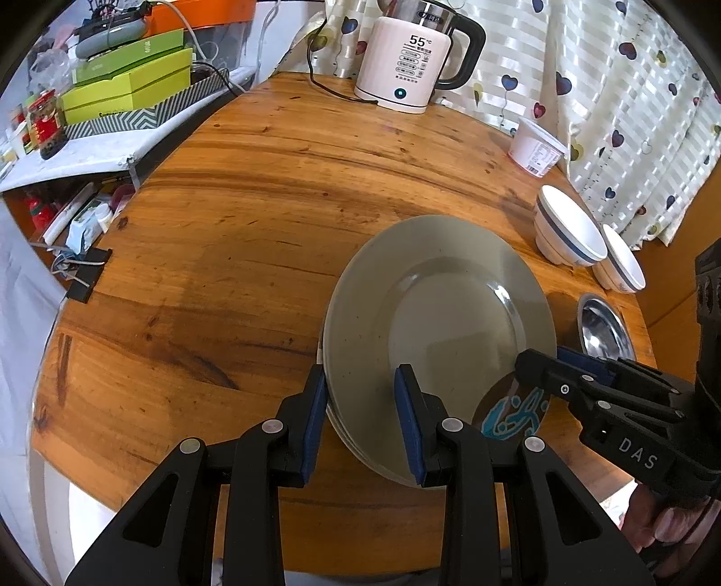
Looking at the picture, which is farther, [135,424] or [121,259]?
[121,259]

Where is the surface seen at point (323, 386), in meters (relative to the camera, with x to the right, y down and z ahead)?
(-0.014, 0.034, 0.107)

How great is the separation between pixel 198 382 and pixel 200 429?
28mm

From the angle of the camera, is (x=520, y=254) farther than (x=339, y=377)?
Yes

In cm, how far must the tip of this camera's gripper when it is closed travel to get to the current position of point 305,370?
4.0

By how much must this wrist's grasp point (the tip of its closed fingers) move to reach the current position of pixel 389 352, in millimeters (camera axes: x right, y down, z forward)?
(16, -10, 3)

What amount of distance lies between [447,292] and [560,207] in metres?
0.259

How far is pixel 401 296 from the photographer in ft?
0.478

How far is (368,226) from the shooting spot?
22.6 centimetres

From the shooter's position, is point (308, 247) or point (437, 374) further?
point (308, 247)

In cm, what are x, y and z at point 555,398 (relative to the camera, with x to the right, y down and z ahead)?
(16.8, 8.2, 18.2)

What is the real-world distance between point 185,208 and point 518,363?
277 mm

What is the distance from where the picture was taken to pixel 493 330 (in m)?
0.155

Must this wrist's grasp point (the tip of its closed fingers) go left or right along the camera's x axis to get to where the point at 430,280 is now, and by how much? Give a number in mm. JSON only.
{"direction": "right", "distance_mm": 41}

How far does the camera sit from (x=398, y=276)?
0.145 metres

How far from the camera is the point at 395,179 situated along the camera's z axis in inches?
10.81

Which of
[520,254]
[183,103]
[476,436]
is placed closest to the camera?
[476,436]

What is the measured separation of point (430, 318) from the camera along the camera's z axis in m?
0.148

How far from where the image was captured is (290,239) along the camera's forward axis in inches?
7.94

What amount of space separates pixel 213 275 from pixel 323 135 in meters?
0.234

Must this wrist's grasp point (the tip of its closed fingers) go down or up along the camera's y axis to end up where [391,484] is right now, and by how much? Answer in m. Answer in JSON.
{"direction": "down", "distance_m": 0.068}

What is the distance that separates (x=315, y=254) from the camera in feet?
0.654

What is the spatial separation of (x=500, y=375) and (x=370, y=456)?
9.2cm

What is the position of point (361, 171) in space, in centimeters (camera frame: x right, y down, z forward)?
(0.4, -13.7, 26.9)

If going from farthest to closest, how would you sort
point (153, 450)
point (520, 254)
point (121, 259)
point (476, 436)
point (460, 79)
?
point (460, 79) → point (520, 254) → point (121, 259) → point (153, 450) → point (476, 436)

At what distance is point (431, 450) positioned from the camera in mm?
70

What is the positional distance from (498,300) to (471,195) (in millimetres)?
194
